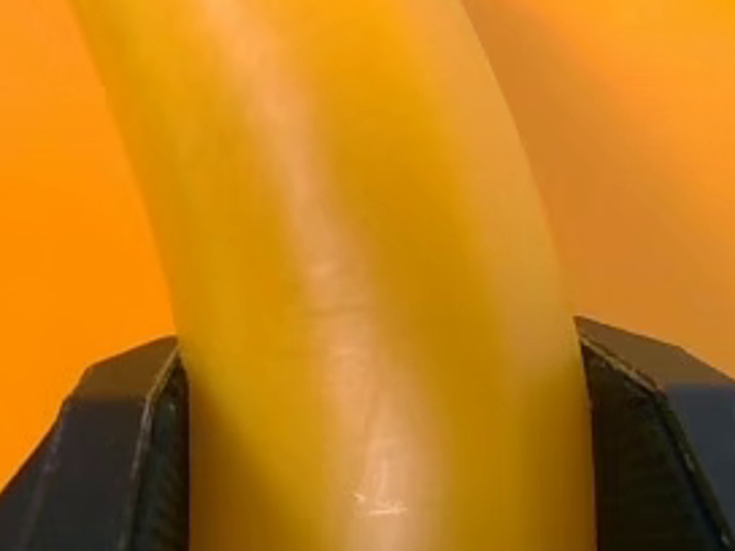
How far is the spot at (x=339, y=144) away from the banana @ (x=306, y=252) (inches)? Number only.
0.3

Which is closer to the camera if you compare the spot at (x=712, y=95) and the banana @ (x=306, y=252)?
banana @ (x=306, y=252)

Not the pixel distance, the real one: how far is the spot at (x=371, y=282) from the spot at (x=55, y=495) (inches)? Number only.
1.1

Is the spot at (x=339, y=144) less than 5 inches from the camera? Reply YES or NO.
YES

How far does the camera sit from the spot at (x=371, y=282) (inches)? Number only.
3.2

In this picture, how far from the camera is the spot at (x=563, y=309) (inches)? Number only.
3.5

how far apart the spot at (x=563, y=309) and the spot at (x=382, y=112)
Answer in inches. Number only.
0.9

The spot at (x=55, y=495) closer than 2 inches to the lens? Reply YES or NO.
NO

